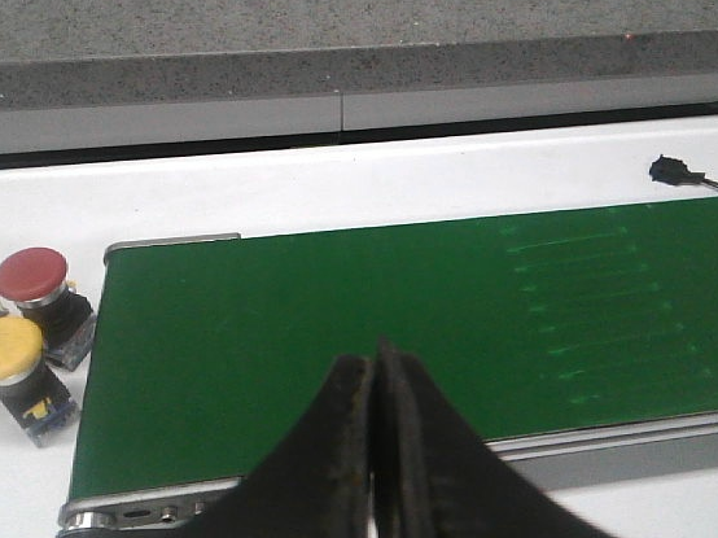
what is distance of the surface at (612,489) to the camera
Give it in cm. 35.9 cm
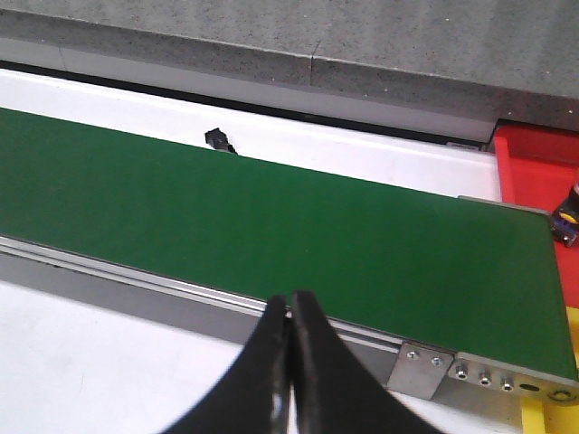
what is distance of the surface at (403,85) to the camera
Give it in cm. 50.5 cm
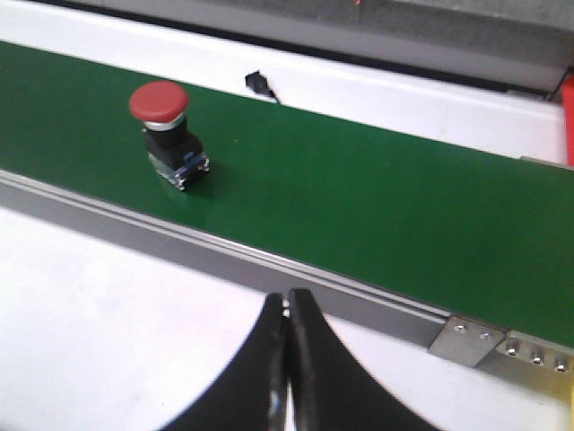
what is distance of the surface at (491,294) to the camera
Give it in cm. 28.1 cm
